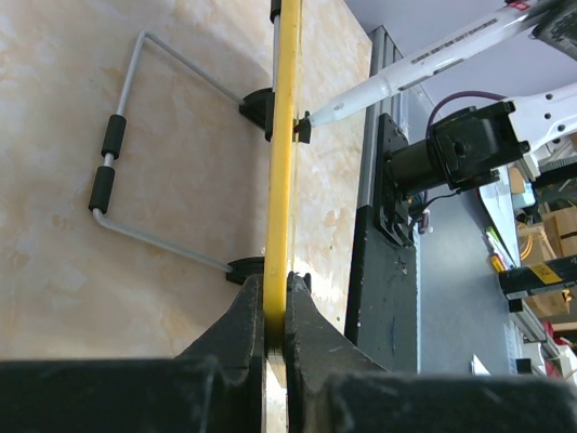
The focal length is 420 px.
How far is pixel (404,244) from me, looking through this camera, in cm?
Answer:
It's 53.2 centimetres away.
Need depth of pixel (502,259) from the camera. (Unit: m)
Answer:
That's 0.872 metres.
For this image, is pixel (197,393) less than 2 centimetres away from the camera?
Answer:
No
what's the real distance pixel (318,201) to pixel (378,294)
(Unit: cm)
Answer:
12.4 centimetres or so.
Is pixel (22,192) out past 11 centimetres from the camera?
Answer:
Yes
